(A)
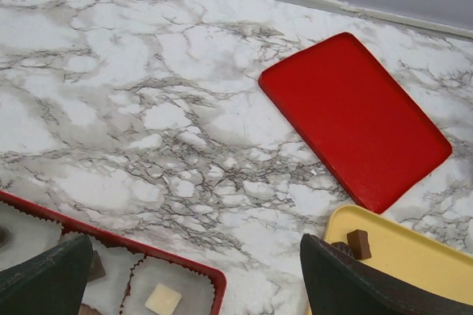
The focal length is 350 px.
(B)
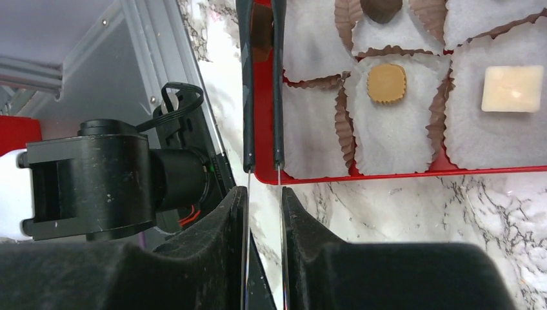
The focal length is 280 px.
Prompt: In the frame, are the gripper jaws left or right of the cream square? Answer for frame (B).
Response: Left.

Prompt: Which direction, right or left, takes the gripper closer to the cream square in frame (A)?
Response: Left.

